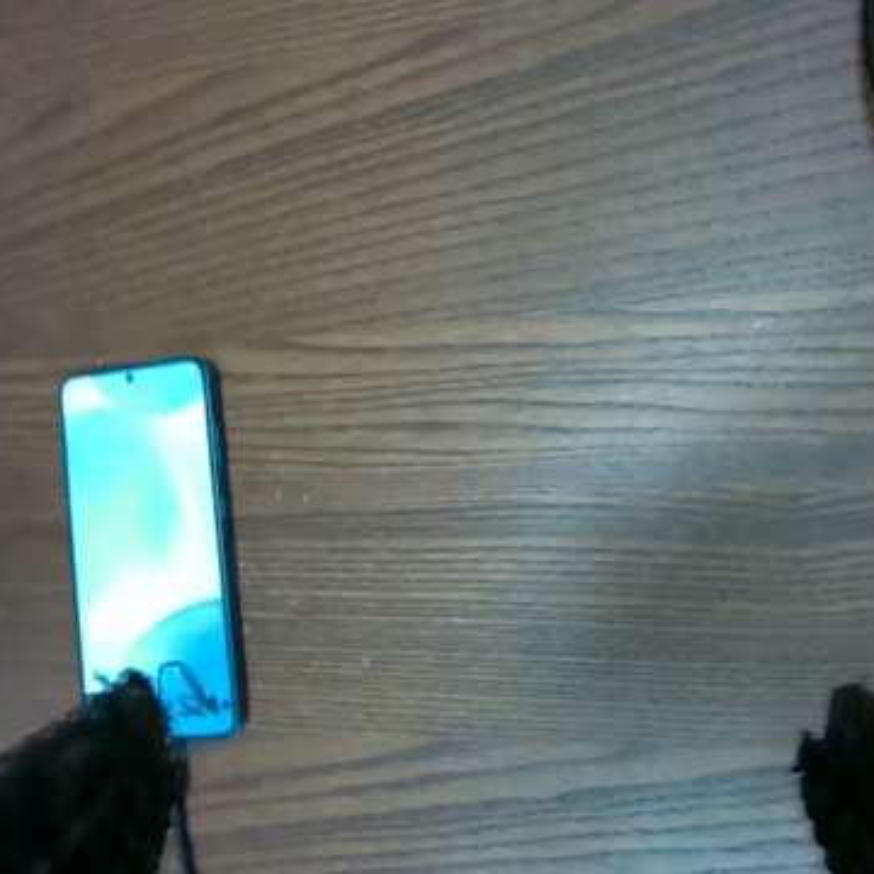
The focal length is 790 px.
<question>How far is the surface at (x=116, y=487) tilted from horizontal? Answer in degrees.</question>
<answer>~2 deg.</answer>
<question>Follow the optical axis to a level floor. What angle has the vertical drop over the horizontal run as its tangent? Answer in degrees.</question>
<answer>~72 deg.</answer>
